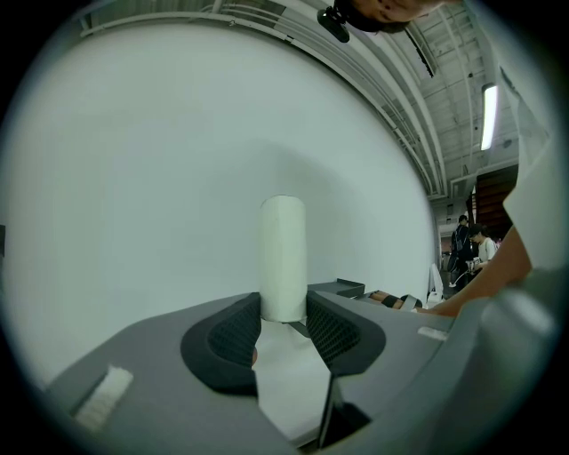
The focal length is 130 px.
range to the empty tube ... 10.3cm
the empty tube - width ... 3.9cm
